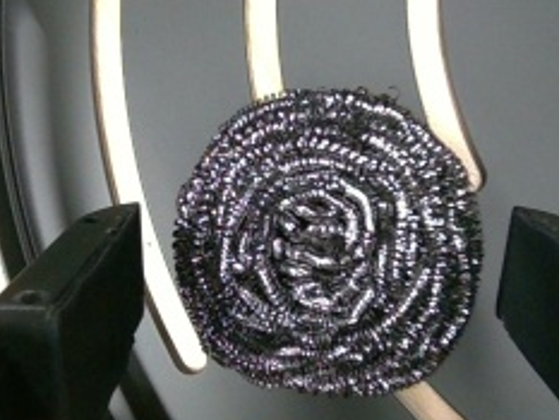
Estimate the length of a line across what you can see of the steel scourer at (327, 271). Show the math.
Physical size ≈ 5.6 cm
Edge pixels: (327, 90), (327, 392)
Apparent size = 392 - 90 = 302 px
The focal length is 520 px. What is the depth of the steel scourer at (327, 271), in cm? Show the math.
Depth = focal length * physical size / apparent size = 520 * 5.6 / 302 = 9.6 cm
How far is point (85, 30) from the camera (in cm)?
13.7
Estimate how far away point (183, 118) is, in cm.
13.4
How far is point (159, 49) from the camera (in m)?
0.135
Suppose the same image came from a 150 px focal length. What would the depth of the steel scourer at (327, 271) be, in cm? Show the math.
Depth = focal length * physical size / apparent size = 150 * 5.6 / 302 = 2.8 cm
